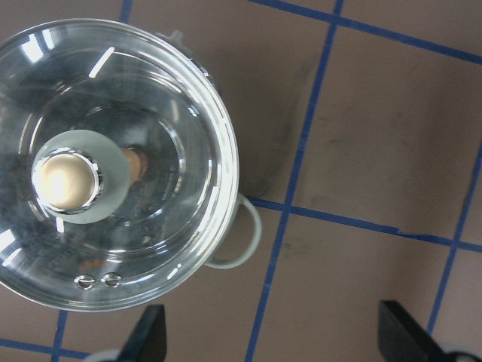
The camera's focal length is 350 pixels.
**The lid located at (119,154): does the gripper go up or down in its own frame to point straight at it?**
up

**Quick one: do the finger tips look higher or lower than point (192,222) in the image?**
lower

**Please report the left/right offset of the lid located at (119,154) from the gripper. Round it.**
left: 10 cm

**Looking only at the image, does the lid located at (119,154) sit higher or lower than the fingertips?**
higher

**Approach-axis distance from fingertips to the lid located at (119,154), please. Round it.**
roughly 8 cm

